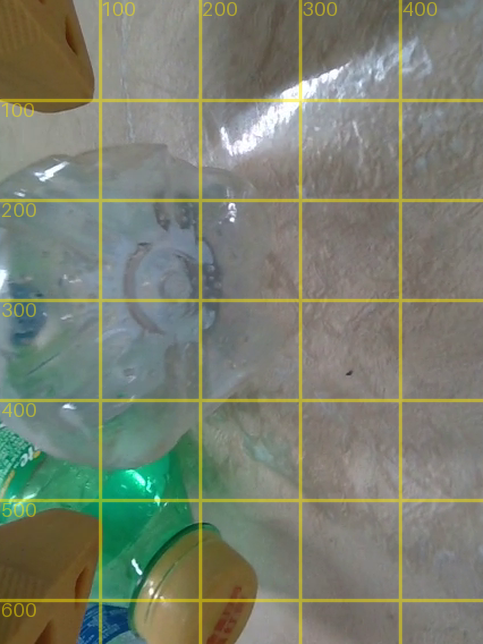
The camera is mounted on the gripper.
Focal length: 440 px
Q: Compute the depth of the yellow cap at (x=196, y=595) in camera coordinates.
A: Roughly 111 mm.
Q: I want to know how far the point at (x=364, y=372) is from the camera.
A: Somewhere near 97 mm.
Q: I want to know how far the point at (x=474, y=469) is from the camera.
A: The depth is 86 mm.
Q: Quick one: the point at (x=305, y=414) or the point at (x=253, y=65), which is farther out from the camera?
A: Probably the point at (x=305, y=414).
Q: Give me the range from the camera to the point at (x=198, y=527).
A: Estimated at 127 mm.
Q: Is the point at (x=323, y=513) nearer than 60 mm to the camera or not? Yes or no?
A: No.
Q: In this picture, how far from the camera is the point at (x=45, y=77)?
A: Roughly 81 mm from the viewpoint.
